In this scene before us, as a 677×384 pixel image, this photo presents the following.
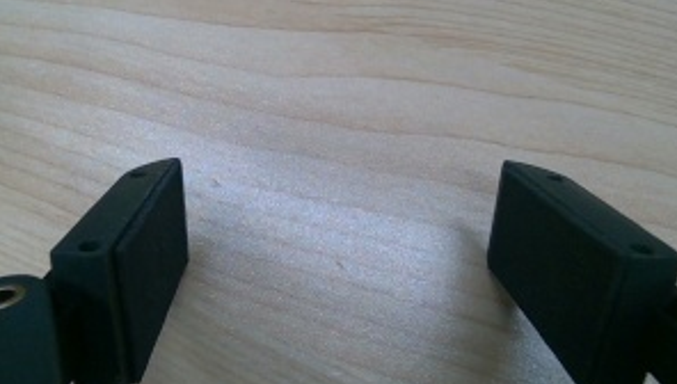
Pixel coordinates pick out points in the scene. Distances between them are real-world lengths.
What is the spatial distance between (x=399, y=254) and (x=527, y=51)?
0.073m

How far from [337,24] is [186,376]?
99 millimetres

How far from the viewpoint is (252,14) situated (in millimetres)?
139

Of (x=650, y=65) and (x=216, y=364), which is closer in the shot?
(x=216, y=364)

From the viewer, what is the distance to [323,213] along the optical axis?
0.372ft

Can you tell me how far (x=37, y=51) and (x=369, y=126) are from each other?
0.092 metres

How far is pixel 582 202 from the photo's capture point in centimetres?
7.9

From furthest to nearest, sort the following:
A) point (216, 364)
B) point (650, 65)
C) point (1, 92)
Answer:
point (650, 65)
point (1, 92)
point (216, 364)

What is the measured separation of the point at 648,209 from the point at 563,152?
0.88 inches

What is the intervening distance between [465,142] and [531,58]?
36 mm

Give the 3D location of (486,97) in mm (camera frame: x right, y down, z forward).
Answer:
(38, -25, 133)

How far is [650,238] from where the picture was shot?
7.0 centimetres

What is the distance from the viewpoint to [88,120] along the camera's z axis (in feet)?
0.390

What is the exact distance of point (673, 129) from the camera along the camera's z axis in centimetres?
13.4

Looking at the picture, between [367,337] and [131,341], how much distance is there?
0.050m

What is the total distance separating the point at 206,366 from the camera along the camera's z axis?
0.315 feet

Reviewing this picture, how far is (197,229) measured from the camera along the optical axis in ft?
0.358

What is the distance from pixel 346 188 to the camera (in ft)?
0.384

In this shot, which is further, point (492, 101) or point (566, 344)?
point (492, 101)

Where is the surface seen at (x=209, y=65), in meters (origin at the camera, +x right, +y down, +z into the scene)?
(-0.035, -0.034, 0.130)

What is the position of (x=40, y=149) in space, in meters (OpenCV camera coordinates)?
(-0.072, -0.010, 0.114)

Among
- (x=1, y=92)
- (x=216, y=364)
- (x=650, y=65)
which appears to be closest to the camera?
(x=216, y=364)

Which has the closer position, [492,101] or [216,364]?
[216,364]
